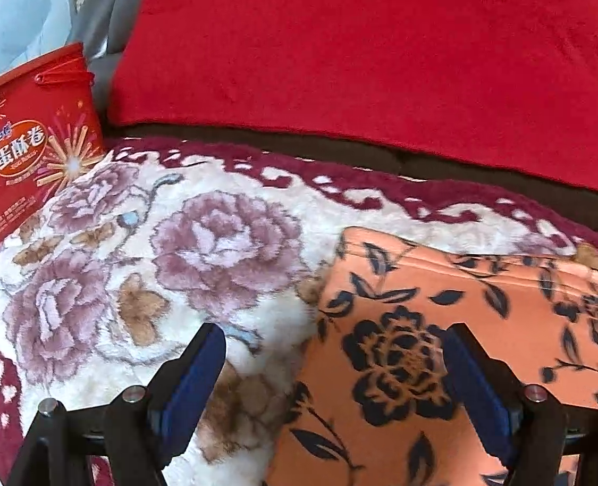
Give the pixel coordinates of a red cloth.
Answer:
(413, 34)

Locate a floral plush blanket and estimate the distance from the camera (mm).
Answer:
[132, 247], 273 mm

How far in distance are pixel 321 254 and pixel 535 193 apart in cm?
28.9

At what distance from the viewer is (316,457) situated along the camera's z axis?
14.5cm

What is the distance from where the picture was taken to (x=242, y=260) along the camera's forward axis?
0.276 m

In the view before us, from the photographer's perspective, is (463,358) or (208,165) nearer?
(463,358)

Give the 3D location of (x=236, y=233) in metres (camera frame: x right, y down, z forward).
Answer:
(-0.057, -0.008, 0.294)

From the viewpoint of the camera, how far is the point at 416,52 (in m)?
0.352

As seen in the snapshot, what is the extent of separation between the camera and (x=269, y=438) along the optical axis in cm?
18.2

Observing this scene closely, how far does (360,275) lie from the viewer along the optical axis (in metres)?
0.221

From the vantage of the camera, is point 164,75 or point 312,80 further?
point 164,75

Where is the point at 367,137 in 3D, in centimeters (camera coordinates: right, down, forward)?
(8.5, -13.4, 39.4)

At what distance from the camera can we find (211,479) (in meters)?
0.159

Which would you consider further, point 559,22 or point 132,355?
point 559,22

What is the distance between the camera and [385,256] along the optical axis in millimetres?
224

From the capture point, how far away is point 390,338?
0.191 metres

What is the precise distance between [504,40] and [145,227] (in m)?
0.487

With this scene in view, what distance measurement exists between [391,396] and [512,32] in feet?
1.500

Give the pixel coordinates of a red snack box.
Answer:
(9, 162)

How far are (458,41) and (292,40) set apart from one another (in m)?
0.227
